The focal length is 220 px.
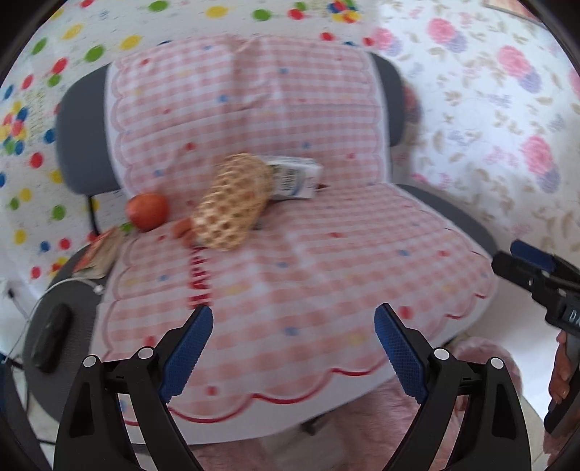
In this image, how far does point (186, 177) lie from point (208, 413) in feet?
1.21

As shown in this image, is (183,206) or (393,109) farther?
(393,109)

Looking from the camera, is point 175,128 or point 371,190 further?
point 371,190

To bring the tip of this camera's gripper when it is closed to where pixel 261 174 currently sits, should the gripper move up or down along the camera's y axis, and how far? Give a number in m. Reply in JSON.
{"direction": "up", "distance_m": 0.137}

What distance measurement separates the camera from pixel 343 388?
0.542 ft

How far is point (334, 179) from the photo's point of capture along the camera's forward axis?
18.52 inches

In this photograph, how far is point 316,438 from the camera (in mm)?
381

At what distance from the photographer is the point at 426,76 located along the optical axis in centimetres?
46.4

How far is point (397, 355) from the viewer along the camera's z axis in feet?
0.26

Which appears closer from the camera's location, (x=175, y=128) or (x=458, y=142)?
(x=175, y=128)

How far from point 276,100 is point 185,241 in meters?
0.29

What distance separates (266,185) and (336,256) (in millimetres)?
139

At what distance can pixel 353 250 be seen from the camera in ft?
0.92

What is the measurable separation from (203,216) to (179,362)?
0.18 metres

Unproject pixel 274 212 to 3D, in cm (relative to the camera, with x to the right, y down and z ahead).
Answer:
(-2.9, -5.7, 36.6)

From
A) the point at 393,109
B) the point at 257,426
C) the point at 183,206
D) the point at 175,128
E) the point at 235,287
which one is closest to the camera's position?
the point at 257,426

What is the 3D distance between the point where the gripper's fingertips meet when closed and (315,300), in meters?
0.09

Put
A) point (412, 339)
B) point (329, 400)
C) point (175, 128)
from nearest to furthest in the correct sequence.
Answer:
point (412, 339)
point (329, 400)
point (175, 128)

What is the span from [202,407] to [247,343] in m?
0.07

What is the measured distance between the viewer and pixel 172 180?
35.6cm

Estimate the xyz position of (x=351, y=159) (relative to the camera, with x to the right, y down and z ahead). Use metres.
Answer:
(0.132, -0.196, 0.465)

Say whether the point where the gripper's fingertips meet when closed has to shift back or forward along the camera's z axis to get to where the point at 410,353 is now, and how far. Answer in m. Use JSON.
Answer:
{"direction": "back", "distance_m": 0.061}

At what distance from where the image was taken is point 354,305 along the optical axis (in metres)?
0.21

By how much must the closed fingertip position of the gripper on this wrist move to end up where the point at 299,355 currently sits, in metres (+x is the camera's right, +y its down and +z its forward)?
(0.006, 0.057, 0.042)

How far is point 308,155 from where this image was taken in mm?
426

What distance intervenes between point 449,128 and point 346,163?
410mm

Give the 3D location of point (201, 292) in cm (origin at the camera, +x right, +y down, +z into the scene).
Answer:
(-9.8, 4.9, 22.3)
